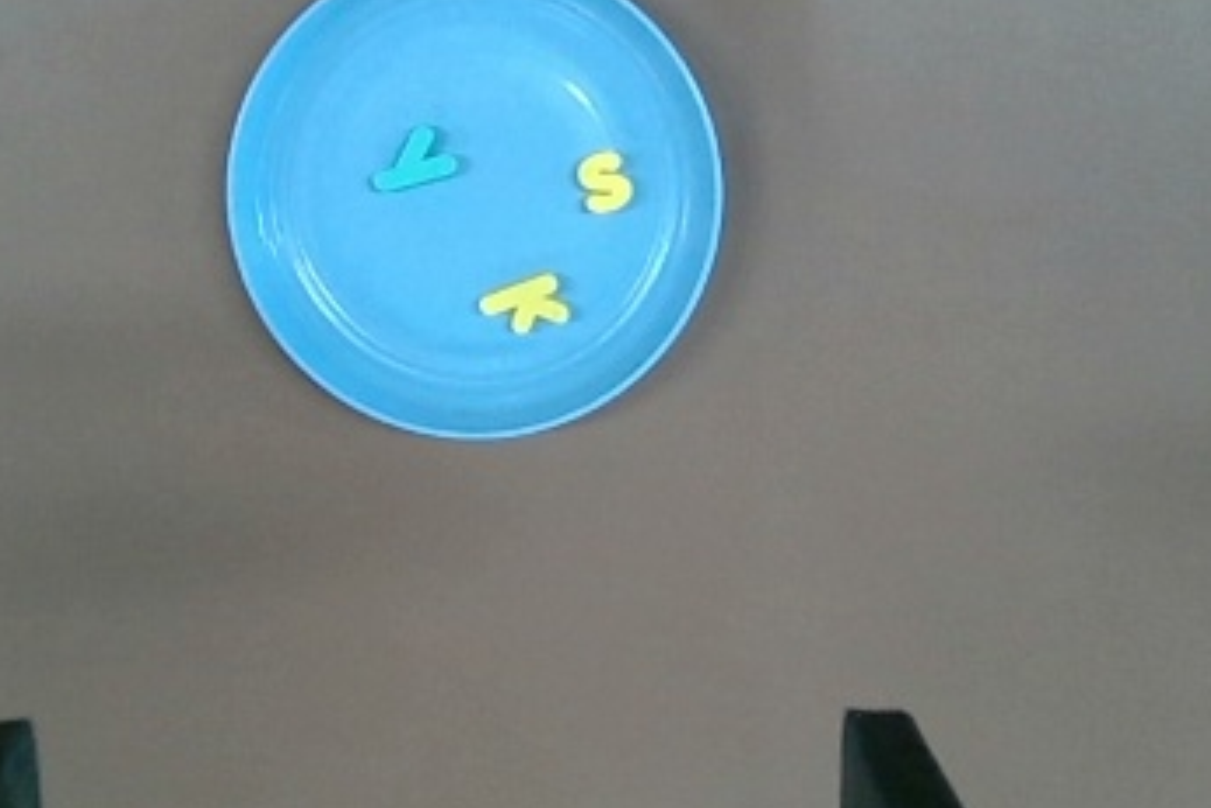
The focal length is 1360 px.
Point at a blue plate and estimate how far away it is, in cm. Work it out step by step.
Location: (351, 323)
Edges: (225, 194), (726, 194)
Span in pixels = 726 − 225 = 501 px
True span ≈ 20.0 cm
Depth = focal length × true span ÷ span in pixels = 1360 × 20.0 ÷ 501 = 54.3 cm
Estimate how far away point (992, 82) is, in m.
0.555
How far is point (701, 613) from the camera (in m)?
0.585
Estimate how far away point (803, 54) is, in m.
0.555
